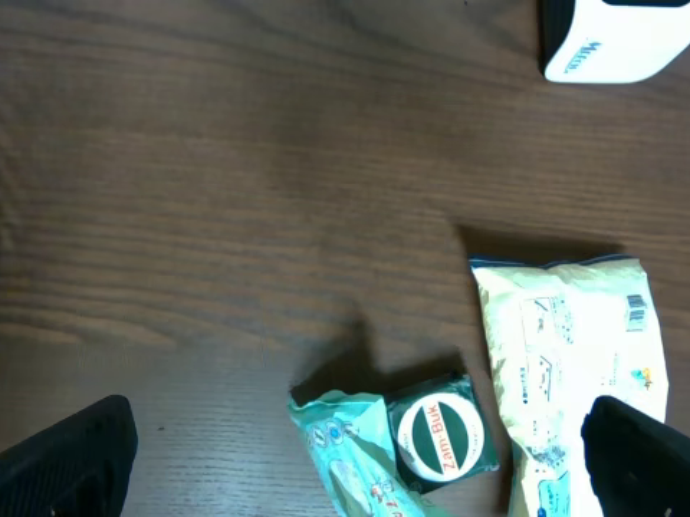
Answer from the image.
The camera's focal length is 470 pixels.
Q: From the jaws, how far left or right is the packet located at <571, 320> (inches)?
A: right 5.0
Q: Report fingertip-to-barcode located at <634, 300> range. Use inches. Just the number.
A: 10.5
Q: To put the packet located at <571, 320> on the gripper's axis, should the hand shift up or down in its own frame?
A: down
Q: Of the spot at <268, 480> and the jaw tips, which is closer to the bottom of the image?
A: the spot at <268, 480>
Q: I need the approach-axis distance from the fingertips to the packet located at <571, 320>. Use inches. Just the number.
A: 6.3
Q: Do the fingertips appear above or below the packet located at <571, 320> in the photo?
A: below
